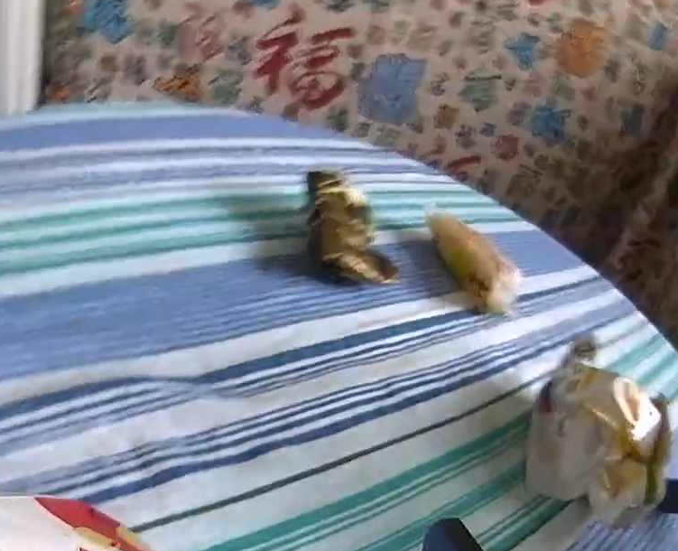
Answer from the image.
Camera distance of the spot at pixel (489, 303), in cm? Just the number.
32.1
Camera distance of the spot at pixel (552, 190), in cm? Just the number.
87.3
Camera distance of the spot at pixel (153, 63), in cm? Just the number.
59.0
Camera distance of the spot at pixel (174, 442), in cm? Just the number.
18.0
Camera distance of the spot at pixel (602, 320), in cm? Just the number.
39.6
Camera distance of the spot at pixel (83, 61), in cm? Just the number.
55.7
